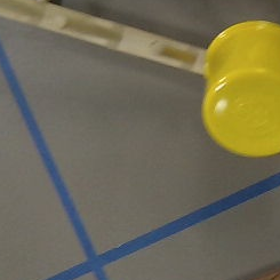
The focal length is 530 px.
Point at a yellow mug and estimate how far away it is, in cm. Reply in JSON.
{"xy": [255, 96], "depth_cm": 32.4}
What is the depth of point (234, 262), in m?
0.434
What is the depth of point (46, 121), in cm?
46.9
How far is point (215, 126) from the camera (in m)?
0.338
